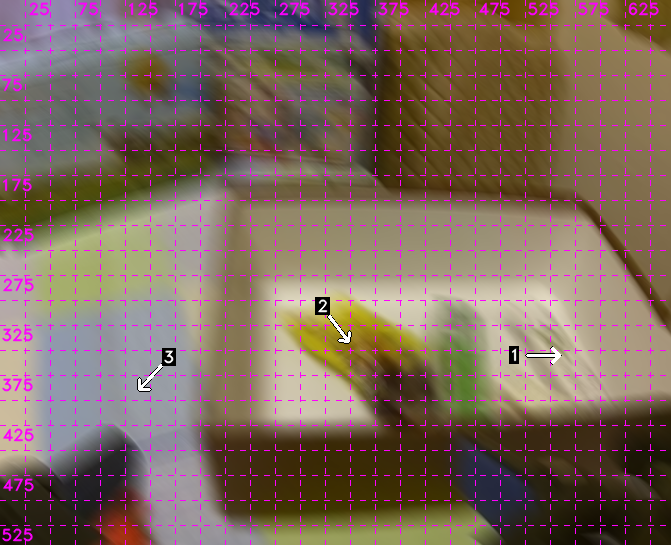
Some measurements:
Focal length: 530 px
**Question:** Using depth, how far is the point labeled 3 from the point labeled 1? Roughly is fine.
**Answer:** roughly 14 in

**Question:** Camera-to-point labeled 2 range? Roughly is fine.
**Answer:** 17 in from the camera.

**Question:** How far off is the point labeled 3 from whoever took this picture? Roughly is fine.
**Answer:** The camera is 16 in from the point labeled 3.

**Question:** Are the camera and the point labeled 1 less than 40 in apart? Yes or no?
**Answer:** yes

